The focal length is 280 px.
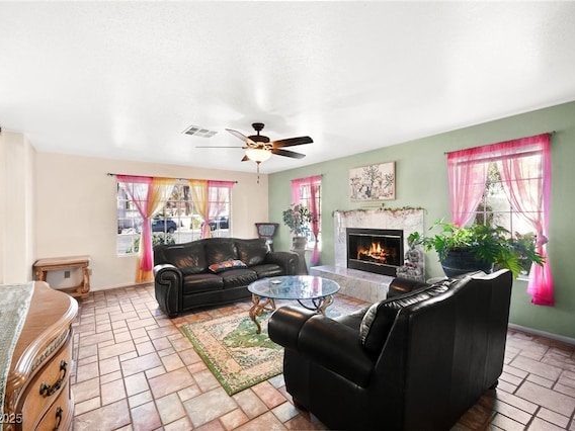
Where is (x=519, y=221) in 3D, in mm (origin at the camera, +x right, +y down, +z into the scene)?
(2778, 66, 3354)

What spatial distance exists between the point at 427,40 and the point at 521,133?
228cm

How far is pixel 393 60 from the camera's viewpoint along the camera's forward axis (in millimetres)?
2119

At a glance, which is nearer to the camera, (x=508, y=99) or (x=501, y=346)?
(x=501, y=346)

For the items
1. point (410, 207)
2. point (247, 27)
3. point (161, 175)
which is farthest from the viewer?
point (161, 175)

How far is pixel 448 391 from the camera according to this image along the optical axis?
5.45 feet

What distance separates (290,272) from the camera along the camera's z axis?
4.82 m

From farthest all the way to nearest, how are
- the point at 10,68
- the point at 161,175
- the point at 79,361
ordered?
the point at 161,175
the point at 79,361
the point at 10,68

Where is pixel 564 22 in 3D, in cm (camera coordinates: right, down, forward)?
(172, -120, 174)

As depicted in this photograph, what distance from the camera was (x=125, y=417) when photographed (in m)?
1.97

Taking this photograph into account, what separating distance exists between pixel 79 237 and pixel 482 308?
608 cm

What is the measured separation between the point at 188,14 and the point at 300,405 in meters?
2.62

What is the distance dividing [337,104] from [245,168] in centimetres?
407

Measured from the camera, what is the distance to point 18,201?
3799 mm

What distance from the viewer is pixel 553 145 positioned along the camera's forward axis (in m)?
3.05

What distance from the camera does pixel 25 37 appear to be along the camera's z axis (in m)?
1.82

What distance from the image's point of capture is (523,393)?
2.18 m

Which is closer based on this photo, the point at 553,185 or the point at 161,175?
the point at 553,185

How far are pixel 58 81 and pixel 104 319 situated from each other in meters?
2.95

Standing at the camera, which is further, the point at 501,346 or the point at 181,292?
the point at 181,292

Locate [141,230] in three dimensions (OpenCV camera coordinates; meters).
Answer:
(-2.98, 0.30, 5.79)

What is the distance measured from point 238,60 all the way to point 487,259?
9.63 ft

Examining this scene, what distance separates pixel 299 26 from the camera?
1742 millimetres
